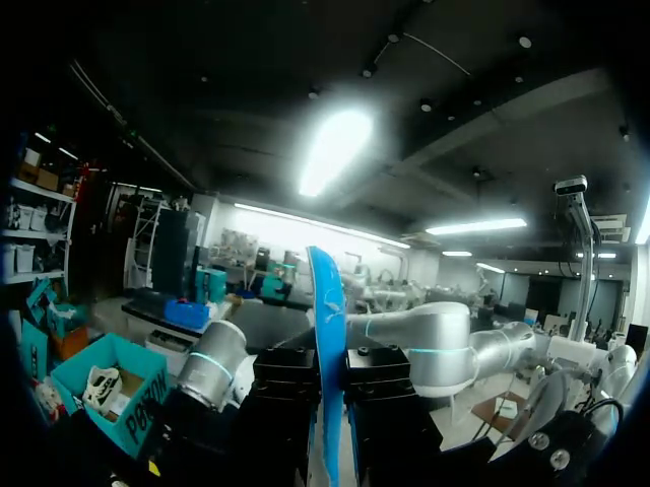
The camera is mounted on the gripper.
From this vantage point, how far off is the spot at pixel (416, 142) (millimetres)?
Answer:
It's 2427 mm away.
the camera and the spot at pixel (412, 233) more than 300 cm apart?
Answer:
yep
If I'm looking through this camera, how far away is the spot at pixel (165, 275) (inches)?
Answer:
Somewhere near 54.6 in.
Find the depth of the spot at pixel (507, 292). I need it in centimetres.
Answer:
That's 521.2 cm.
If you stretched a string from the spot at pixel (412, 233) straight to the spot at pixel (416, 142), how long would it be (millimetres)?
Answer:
The distance is about 3578 mm.
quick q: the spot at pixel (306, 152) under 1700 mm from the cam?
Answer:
nope
